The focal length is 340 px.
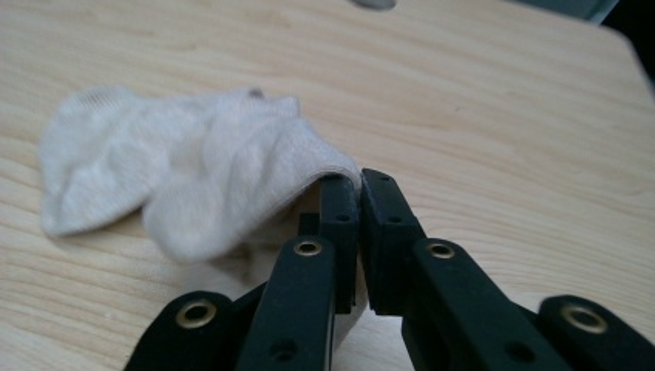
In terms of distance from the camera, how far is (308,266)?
6.4 cm

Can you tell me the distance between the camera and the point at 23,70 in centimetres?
19.5

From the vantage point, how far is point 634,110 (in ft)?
0.841

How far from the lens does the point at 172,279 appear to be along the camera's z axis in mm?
134

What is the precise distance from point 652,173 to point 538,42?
0.153 m

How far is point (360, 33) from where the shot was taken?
26.9cm

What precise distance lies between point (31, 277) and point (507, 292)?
0.196 m

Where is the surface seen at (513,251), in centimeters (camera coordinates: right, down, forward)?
(9.2, 3.3, 16.4)

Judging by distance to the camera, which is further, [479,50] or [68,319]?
[479,50]

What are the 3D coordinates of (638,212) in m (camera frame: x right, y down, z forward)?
(0.180, 0.016, 0.192)

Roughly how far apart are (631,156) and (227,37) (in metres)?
0.288

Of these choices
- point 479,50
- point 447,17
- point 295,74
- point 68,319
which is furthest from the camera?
point 447,17

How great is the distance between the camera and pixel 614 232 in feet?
0.593

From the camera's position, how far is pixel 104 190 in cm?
14.0

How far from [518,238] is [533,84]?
0.153m

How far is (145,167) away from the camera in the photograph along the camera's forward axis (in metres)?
0.150

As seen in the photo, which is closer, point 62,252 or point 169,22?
point 62,252
